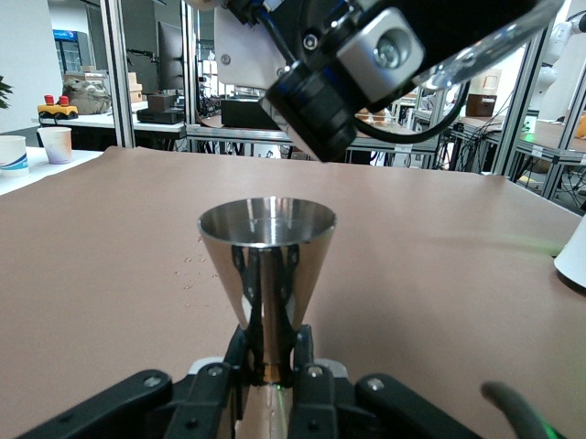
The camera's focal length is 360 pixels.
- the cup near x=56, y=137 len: 3.7 in
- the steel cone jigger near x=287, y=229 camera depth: 5.4 in
